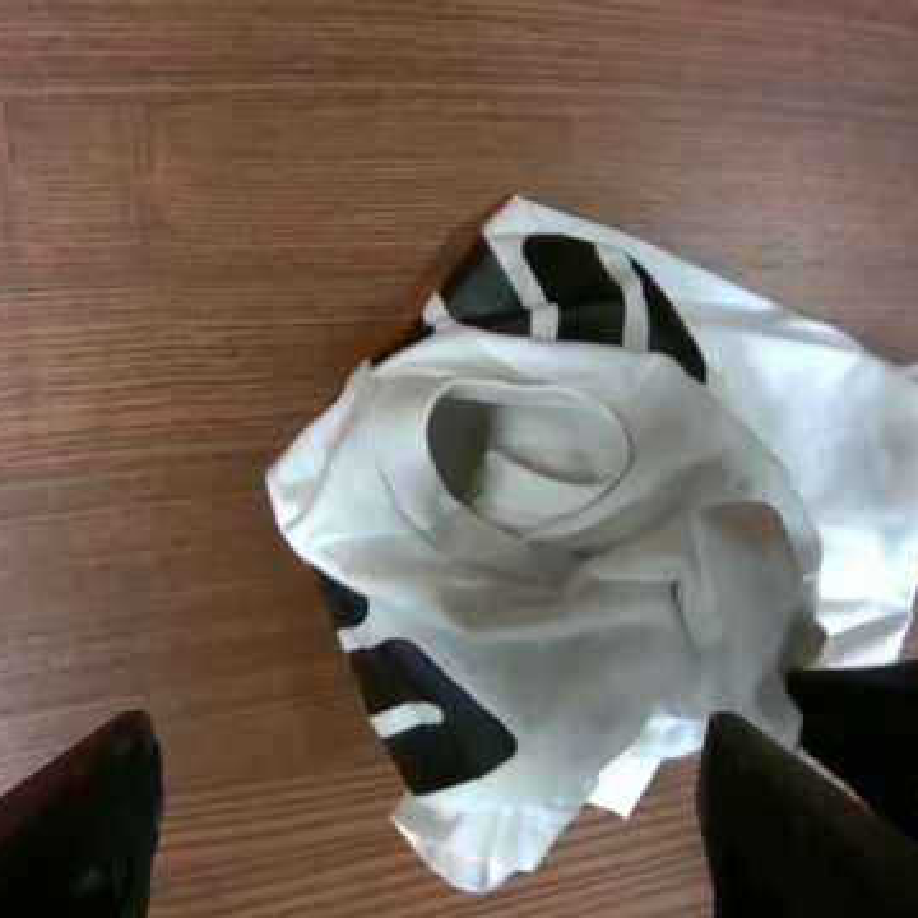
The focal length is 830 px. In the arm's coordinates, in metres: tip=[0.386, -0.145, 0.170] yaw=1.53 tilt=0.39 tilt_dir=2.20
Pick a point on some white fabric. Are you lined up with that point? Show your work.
White fabric: at (738, 557)
Going straight down, the gripper lands at: (262, 447)
Error right in the image ≈ 0.120 m
Error up in the image ≈ -0.021 m
Image right, in the arm's axes = (cos(yaw), sin(yaw)) = (cos(1.53), sin(1.53)) = (0.041, 0.999)
Image up, in the arm's axes = (-sin(yaw), cos(yaw)) = (-0.999, 0.041)
Move = error right × image right + error up × image up = 0.120 × (0.041, 0.999) + (-0.021) × (-0.999, 0.041) = (0.026, 0.119) m
Goal = tip + move = (0.386, -0.145) + (0.026, 0.119) = (0.412, -0.026) m
Length of the move = √(0.026² + 0.119²) = 0.122 m
Lined up (within 0.02 m)? 0.122 ≥ 0.02, so no
